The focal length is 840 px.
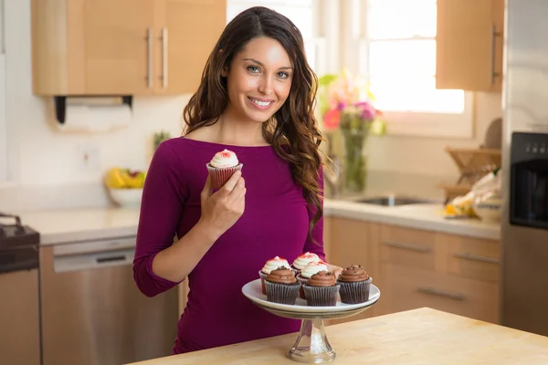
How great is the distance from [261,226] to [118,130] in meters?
2.28

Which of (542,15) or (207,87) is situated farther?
(542,15)

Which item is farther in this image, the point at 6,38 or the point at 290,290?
the point at 6,38

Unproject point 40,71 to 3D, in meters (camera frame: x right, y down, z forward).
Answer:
(-1.06, -0.50, 3.80)

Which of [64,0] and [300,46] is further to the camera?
[64,0]

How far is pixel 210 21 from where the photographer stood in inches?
157

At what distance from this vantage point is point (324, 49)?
4953 millimetres

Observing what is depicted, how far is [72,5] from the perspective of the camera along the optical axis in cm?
358

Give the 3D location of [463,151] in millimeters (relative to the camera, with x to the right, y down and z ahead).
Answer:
(949, -153, 4188)

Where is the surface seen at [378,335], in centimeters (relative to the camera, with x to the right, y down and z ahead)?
(25, 37, 200)

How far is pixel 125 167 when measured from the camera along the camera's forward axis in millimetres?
4227

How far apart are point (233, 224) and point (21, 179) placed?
2213 millimetres

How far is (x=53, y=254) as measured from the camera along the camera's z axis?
11.0 ft

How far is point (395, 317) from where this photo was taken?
2172 mm

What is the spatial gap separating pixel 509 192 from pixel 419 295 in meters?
0.77

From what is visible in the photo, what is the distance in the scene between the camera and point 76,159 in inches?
160

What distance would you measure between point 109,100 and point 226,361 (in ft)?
8.10

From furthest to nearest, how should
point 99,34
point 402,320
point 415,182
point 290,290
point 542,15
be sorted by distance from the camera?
point 415,182, point 99,34, point 542,15, point 402,320, point 290,290

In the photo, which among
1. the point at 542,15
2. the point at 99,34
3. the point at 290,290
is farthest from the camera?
the point at 99,34

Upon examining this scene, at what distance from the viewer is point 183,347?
206 centimetres

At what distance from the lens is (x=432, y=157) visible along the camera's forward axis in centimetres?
460

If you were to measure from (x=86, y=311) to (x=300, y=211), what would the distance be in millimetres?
1628

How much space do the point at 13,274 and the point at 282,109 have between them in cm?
156
